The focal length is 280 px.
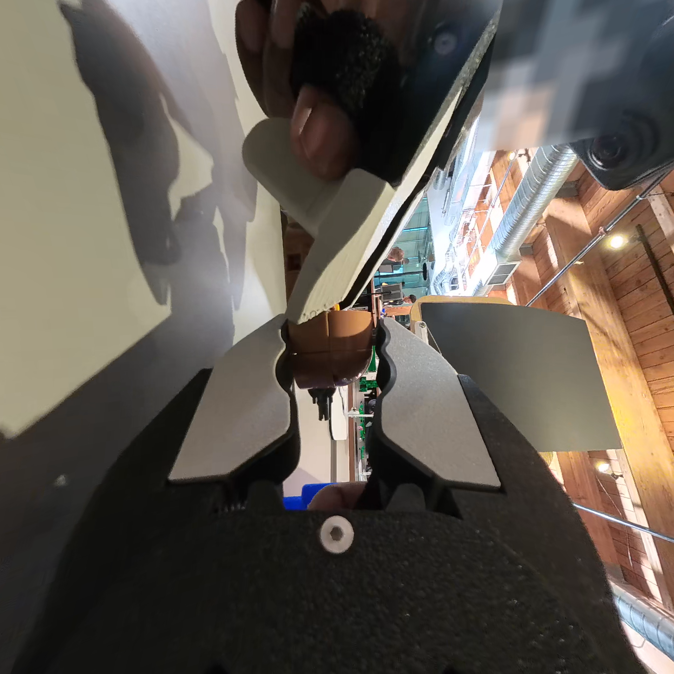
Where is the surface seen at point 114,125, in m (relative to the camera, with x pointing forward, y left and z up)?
(0.100, 0.079, 0.075)

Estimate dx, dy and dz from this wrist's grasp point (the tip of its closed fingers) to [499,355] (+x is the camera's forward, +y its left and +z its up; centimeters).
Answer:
(41.2, -31.9, -4.5)

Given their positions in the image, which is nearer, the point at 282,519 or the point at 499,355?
the point at 282,519

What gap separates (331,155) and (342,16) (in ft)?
0.11

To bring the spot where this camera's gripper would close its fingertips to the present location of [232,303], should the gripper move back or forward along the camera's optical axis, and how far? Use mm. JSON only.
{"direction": "forward", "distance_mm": 26}

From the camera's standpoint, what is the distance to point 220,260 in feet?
0.53

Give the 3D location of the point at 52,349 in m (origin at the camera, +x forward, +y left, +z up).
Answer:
(0.077, 0.078, -0.003)

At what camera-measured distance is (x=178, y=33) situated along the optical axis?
138mm

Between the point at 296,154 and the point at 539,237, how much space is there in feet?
17.65

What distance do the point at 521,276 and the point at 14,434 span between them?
215.11 inches

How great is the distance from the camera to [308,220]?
0.10m

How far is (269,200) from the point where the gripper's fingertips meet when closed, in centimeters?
15.3

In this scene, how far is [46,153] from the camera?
0.08 m

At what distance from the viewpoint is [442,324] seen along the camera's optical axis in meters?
0.56

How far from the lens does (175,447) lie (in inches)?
2.67

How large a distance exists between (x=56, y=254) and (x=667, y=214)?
3.40 metres

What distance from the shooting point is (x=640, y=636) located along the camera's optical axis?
234.6 centimetres

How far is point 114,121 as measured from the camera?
0.328 ft

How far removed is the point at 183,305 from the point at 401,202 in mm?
103

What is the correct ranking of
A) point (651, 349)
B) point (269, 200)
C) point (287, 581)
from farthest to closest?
1. point (651, 349)
2. point (269, 200)
3. point (287, 581)

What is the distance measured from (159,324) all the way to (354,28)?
0.12 m

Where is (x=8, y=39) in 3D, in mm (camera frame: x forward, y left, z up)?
(72, 84, 76)

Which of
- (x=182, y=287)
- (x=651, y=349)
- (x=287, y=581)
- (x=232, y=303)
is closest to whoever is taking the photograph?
(x=287, y=581)

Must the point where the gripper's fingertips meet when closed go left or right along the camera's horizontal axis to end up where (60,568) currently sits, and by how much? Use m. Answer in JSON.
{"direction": "left", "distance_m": 0.047}

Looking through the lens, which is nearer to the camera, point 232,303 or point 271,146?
point 271,146

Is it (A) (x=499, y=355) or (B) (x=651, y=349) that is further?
(B) (x=651, y=349)

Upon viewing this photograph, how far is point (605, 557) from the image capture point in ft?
10.82
